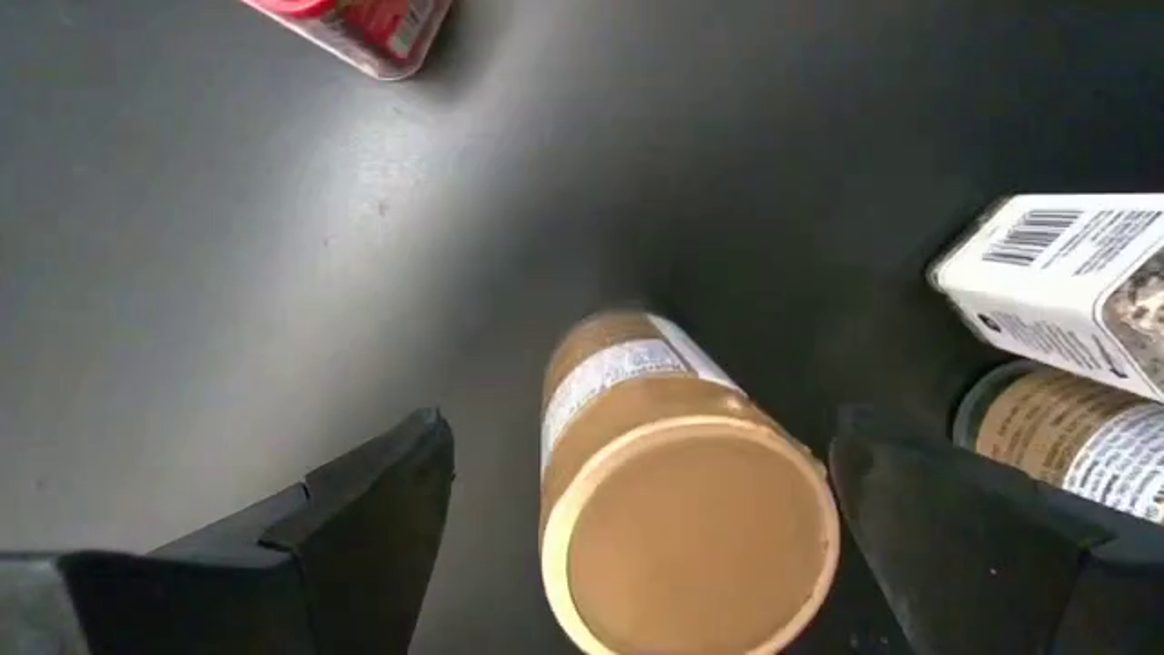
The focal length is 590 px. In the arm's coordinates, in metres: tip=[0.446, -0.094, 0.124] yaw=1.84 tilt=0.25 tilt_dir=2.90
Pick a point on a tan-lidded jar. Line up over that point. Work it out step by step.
Tan-lidded jar: pixel (693, 528)
Going straight down, the gripper lands at: (641, 440)
Gap right in the image ≈ 0.006 m
Gap up in the image ≈ -0.010 m
Image right, in the arm's axes = (cos(yaw), sin(yaw)) = (cos(1.84), sin(1.84)) = (-0.266, 0.964)
Image up, in the arm's axes = (-sin(yaw), cos(yaw)) = (-0.964, -0.266)
Move = gap right · image right + gap up · image up = 0.006 · (-0.266, 0.964) + (-0.010) · (-0.964, -0.266) = (0.008, 0.008) m
New position = tip + move = (0.446, -0.094) + (0.008, 0.008) = (0.454, -0.086) m
Length of the move = √(0.008² + 0.008²) = 0.011 m
Lined up to begin with (within 0.02 m)? 0.011 < 0.02, so yes
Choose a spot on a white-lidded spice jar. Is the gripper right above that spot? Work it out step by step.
White-lidded spice jar: pixel (1052, 424)
Going straight down, the gripper lands at: (641, 440)
Gap right in the image ≈ 0.157 m
Gap up in the image ≈ -0.022 m, after correcting for the viewing angle (in raw pixels, the point is above the landing spot)
Image right, in the arm's axes = (cos(yaw), sin(yaw)) = (cos(1.84), sin(1.84)) = (-0.266, 0.964)
Image up, in the arm's axes = (-sin(yaw), cos(yaw)) = (-0.964, -0.266)
Move = gap right · image right + gap up · image up = 0.157 · (-0.266, 0.964) + (-0.022) · (-0.964, -0.266) = (-0.021, 0.157) m
New position = tip + move = (0.446, -0.094) + (-0.021, 0.157) = (0.425, 0.063) m
Length of the move = √((-0.021)² + 0.157²) = 0.158 m
Lined up (within 0.02 m)? 0.158 ≥ 0.02, so no
